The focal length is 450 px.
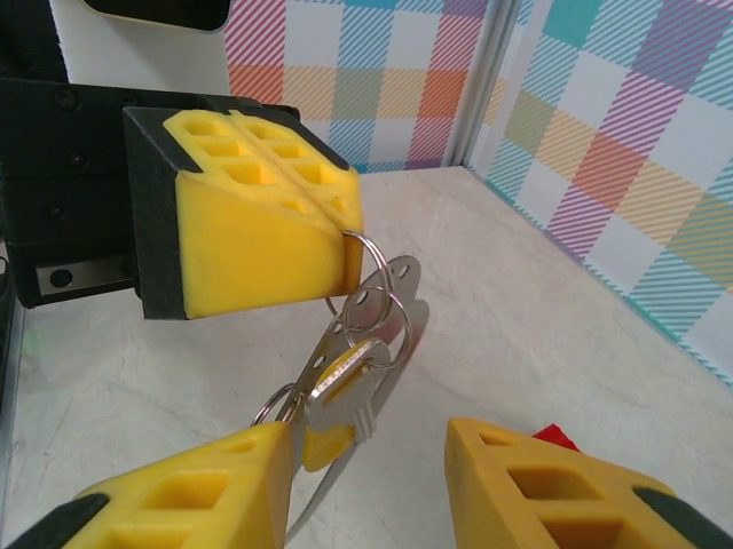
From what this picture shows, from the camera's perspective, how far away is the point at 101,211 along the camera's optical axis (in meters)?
0.132

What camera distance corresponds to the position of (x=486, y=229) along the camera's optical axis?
71.7 cm

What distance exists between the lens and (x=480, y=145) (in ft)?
2.894

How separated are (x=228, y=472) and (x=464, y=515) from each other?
41 millimetres

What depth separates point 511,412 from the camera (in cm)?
45.2

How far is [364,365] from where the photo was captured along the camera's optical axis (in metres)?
0.101

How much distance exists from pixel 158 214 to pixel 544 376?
1.581ft

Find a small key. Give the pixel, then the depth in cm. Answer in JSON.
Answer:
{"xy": [344, 383], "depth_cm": 10.1}

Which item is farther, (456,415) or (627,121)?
(627,121)

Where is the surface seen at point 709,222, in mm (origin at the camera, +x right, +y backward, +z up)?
(428, -547, 66)

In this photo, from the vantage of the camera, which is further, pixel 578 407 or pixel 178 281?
pixel 578 407

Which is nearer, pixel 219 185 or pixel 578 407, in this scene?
pixel 219 185

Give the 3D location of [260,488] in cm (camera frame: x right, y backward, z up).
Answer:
(-1.6, -6.9, -3.3)

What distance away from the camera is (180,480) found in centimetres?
7.1

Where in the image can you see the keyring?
(388, 288)

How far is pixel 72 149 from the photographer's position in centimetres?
12.0

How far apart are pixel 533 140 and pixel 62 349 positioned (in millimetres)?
738

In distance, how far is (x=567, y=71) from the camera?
2.257 feet

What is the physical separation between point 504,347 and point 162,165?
0.484 metres
